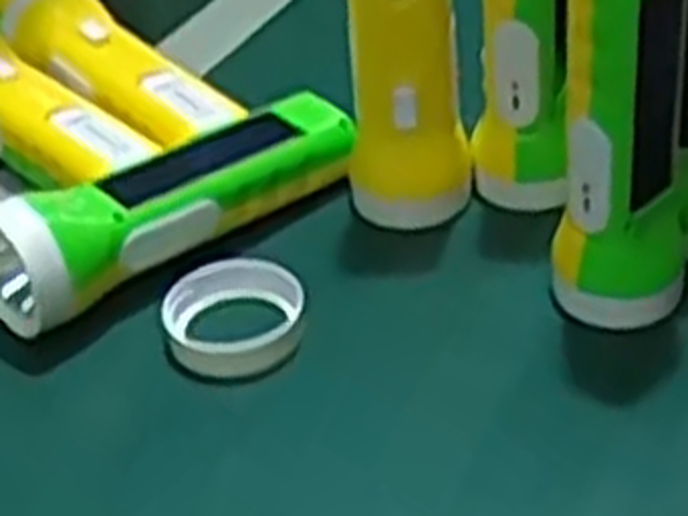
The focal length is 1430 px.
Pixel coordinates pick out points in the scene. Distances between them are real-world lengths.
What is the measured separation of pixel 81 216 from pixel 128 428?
88mm

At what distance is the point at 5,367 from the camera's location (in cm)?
57.0

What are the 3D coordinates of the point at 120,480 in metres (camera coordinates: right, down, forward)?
(-0.077, 0.077, 0.508)

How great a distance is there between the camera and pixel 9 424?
0.544 metres

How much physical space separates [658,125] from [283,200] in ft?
0.595

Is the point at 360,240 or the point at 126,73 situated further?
the point at 126,73

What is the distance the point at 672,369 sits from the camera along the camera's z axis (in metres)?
0.529

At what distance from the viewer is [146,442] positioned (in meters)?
0.524

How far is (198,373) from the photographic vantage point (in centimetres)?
55.1

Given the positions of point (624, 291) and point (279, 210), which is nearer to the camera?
point (624, 291)

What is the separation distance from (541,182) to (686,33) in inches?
4.42

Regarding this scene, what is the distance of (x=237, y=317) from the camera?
568 mm

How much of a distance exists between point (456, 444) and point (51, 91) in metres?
0.279

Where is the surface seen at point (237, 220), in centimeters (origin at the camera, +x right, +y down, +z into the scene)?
(-4.4, -1.6, 60.5)

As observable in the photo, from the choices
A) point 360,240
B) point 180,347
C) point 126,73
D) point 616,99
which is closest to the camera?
point 616,99

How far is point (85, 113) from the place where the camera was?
0.645 meters

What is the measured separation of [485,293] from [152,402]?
0.452ft

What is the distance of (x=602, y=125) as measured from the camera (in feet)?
1.657

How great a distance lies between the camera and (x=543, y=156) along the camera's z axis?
609mm

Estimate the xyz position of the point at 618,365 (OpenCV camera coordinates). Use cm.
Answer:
(10.3, 4.1, 53.4)

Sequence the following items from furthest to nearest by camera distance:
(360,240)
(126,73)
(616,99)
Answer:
(126,73) → (360,240) → (616,99)
